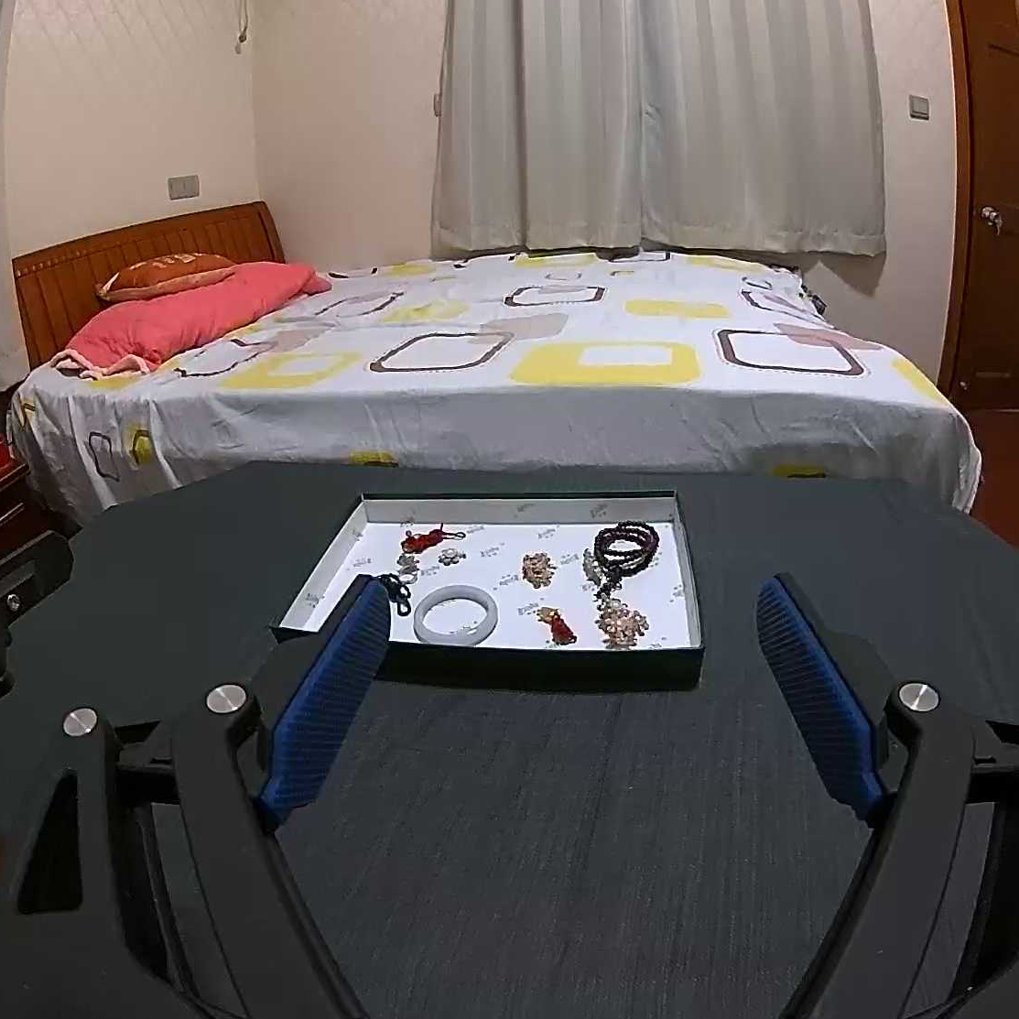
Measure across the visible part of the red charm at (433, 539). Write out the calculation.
Actual size ≈ 6.3 cm
Edge pixels: (401, 543), (463, 536)
Size in the image = sqrt((463 - 401)^2 + (543 - 536)^2) = 62 px
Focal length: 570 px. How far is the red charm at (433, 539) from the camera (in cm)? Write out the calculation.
Distance = focal length * actual size / size in the image = 570 * 6.3 / 62 = 57.9 cm
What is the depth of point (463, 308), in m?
1.25
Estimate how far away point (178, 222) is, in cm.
160.0
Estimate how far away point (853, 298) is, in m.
1.93
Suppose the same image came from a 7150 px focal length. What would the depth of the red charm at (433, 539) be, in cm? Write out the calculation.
Distance = focal length * actual size / size in the image = 7150 * 6.3 / 62 = 726.5 cm
